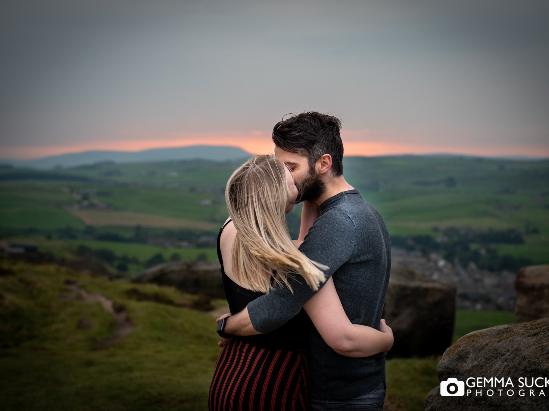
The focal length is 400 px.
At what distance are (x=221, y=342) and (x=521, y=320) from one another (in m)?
10.1

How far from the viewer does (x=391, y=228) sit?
6619 cm

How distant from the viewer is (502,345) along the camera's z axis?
3.36 metres

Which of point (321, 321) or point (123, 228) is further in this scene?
point (123, 228)

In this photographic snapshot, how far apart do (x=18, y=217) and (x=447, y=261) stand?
71613 mm

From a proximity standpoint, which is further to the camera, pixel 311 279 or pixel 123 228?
pixel 123 228

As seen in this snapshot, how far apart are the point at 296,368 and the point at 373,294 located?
80 cm

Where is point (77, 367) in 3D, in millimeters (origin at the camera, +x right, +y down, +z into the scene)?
(-4833, 3978, 9929)

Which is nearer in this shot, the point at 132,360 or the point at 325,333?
the point at 325,333

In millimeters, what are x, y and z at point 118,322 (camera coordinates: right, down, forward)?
(-5541, 4166, 14314)

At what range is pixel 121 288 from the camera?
62.5 feet

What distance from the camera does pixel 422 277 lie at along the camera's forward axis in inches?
485

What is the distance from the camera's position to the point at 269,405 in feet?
9.27

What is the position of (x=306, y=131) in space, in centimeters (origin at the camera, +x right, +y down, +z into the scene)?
(23, -55, 293)

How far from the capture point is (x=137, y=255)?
54.1 metres

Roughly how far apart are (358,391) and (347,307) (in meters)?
0.64

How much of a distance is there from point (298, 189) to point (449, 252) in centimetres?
5538

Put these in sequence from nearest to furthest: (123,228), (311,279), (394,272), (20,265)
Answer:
(311,279)
(394,272)
(20,265)
(123,228)

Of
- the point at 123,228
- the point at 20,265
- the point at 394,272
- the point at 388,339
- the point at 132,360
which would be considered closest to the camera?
the point at 388,339

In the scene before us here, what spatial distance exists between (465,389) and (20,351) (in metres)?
12.1

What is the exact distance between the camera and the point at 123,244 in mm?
59630

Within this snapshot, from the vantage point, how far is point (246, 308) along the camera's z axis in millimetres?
2751

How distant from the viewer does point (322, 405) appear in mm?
2922
